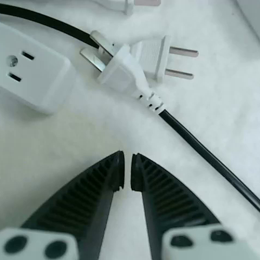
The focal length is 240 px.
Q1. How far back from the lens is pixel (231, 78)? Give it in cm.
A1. 14.1 centimetres, roughly.

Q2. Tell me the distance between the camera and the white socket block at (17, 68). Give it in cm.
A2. Maybe 11.5 centimetres.

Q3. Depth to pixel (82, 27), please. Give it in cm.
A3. It's about 14.2 centimetres away.

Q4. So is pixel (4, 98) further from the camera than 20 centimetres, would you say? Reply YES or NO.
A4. NO

